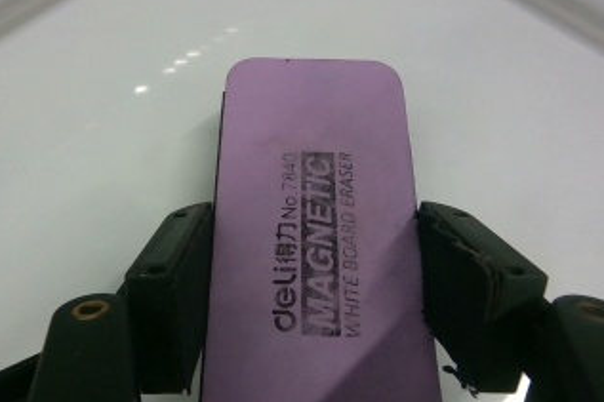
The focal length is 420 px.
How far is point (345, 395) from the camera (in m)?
0.077
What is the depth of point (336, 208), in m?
0.092
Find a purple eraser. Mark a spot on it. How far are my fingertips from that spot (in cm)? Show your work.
Where the fingertips would meet: at (311, 248), depth ≈ 11.4 cm
Purple eraser: at (322, 378), depth ≈ 7.9 cm
Ahead = object depth − fingertip depth = 7.9 − 11.4 = -3.5 cm
Right of the fingertips ≈ -0.1 cm
Down from the fingertips ≈ 2.2 cm
Straight-line distance = √(ahead² + right² + down²) = √((-3.5)² + (-0.1)² + 2.2²) = 4.1 cm
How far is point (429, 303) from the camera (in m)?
0.084
